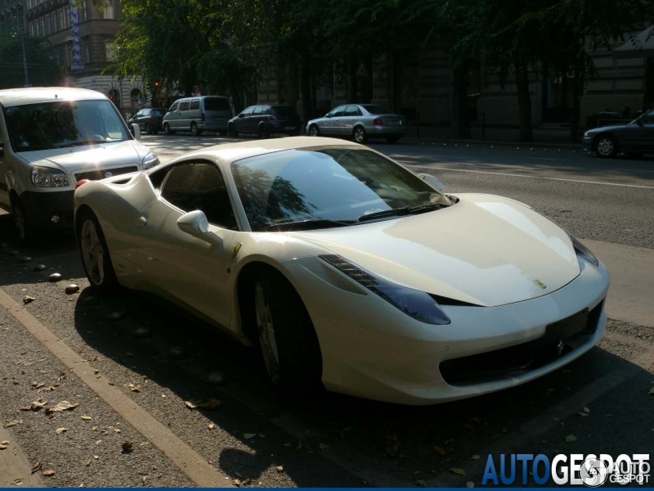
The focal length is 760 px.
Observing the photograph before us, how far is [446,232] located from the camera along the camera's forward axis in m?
4.26

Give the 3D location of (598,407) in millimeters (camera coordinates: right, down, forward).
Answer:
(1357, 812, 3801)

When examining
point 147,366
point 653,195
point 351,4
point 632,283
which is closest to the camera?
point 147,366

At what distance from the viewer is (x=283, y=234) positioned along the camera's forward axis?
4176 mm

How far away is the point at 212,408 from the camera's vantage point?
4.06 metres

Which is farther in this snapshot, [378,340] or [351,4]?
[351,4]

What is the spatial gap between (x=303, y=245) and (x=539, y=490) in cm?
164

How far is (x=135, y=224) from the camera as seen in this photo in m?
5.55

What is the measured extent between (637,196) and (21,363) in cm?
900

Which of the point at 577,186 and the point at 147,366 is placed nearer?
the point at 147,366

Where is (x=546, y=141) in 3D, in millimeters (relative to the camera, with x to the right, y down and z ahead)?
(7026, -3329, 24312)

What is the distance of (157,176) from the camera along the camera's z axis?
572 centimetres

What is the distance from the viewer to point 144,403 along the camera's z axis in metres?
4.18

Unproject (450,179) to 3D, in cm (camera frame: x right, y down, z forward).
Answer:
(230, -122, 1412)

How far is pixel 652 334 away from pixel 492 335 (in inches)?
76.2

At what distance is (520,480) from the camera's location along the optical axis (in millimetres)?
3197

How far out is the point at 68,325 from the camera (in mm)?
5688

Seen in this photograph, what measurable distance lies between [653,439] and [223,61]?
3697cm

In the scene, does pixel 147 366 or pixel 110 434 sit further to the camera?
pixel 147 366

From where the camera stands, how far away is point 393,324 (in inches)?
136

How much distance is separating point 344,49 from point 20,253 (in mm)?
23091

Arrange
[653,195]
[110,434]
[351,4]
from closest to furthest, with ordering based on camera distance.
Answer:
[110,434], [653,195], [351,4]

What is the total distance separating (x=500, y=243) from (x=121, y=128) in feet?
23.1
